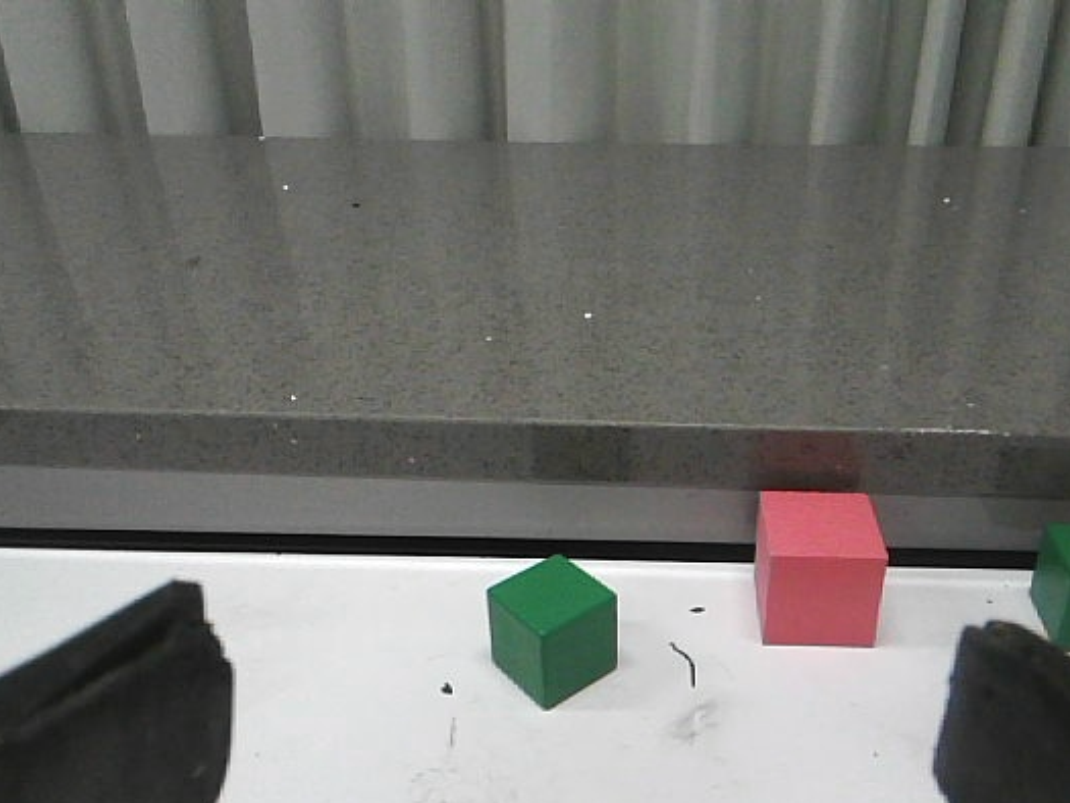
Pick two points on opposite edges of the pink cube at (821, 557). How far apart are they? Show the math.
Physical size: about 8.1 cm
Endpoints: (818, 645), (824, 494)
Size in pixels = sqrt((824 - 818)^2 + (645 - 494)^2) = 151 px
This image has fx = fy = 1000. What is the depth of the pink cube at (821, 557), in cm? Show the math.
Depth = focal length * physical size / size in pixels = 1000 * 8.1 / 151 = 53.6 cm
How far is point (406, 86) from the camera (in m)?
1.101
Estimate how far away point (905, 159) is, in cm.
103.3
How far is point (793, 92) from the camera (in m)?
1.091
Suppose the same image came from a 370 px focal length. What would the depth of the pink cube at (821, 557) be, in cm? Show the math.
Depth = focal length * physical size / size in pixels = 370 * 8.1 / 151 = 19.8 cm
